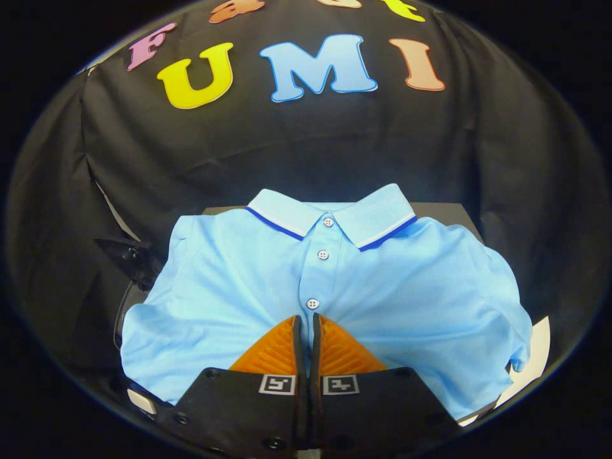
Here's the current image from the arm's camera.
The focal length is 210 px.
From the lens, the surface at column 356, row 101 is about 53.0 centimeters away.
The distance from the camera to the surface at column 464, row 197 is 69.7 centimeters.
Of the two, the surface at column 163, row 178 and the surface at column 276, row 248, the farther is the surface at column 163, row 178.
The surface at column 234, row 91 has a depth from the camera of 51.9 centimeters.
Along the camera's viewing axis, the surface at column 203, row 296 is 15.2 centimeters out.
